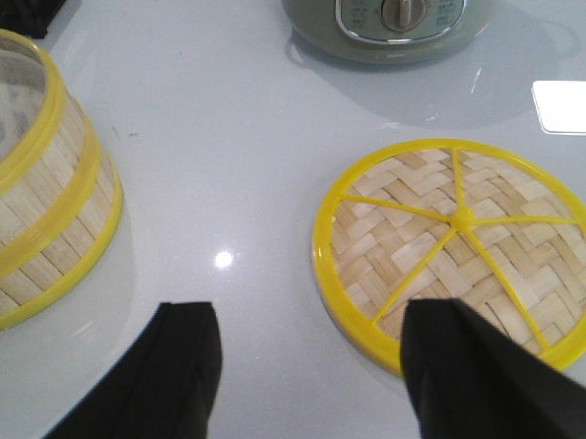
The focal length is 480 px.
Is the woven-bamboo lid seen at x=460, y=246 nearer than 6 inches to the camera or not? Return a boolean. false
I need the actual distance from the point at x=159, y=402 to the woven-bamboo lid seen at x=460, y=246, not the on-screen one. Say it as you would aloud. twelve inches
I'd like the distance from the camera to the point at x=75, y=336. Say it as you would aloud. fourteen inches
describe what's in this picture A round woven lid with yellow trim lies on a shiny grey surface, with a matching steamer basket at the left, a grey-green rounded appliance with a knob at the top, and two dark blurry gripper fingers at the bottom.
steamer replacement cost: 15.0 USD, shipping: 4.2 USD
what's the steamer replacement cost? 15.0 USD
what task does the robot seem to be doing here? It looks like it's going to pick up the woven lid, perhaps to put it on the steamer basket.
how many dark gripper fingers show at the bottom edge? Two dark gripper fingers are visible.
